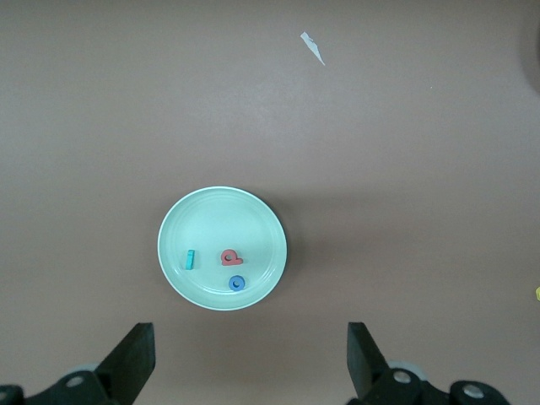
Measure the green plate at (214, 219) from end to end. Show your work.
Real size ≈ 19.7 cm
Edge pixels: (158, 248), (286, 248)
Size in pixels = 286 − 158 = 128 px
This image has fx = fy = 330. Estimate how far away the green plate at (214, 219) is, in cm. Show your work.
Distance = focal length × real size ÷ size in pixels = 330 × 19.7 ÷ 128 = 50.8 cm
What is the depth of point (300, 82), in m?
0.48
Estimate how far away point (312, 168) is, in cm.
50.1
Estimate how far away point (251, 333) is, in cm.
55.2
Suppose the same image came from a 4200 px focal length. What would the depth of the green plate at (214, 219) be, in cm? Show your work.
Distance = focal length × real size ÷ size in pixels = 4200 × 19.7 ÷ 128 = 646.4 cm
